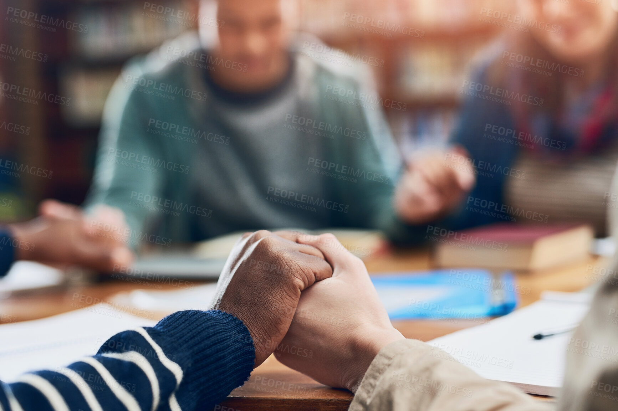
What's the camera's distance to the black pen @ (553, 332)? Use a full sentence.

From the viewpoint of this photo, the black pen @ (553, 332) is 33.7 in away.

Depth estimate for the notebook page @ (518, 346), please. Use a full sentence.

The depth of the notebook page @ (518, 346) is 32.5 in.

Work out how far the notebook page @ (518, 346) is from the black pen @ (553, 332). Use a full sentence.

A string stretched from the notebook page @ (518, 346) to the black pen @ (553, 332) would measure 2.2 in.

